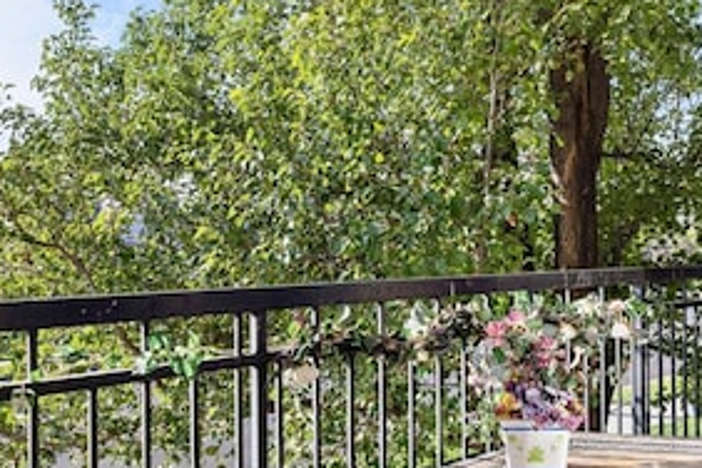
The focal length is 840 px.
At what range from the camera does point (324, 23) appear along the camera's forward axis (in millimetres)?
4598

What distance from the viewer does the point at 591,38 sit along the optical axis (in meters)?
4.64

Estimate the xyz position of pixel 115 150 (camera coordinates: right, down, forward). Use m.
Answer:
(-1.41, -0.51, 5.31)

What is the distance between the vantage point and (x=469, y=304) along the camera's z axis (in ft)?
7.67

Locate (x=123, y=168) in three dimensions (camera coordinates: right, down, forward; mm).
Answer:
(-1343, -397, 5239)

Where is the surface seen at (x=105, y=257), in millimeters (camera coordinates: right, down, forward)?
(-1359, 132, 4941)

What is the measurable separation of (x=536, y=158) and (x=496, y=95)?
0.42 m

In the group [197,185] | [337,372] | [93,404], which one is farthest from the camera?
[197,185]

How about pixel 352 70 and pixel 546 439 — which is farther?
pixel 352 70

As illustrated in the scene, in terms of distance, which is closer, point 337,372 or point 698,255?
point 337,372

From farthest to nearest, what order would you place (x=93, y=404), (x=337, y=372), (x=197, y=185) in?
(x=197, y=185) → (x=337, y=372) → (x=93, y=404)

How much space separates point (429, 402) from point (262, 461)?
2385mm

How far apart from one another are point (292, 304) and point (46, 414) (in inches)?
139

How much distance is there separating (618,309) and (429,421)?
240 centimetres

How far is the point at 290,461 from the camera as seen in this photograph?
4.45 meters

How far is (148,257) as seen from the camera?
4.80 meters

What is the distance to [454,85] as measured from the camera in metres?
4.19

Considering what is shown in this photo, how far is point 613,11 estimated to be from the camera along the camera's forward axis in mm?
4298

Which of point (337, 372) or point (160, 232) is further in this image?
point (160, 232)

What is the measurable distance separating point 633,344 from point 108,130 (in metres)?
3.78

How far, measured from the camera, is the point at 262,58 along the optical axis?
4.81 m

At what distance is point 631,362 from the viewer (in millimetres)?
3002

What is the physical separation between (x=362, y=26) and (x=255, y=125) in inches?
30.8
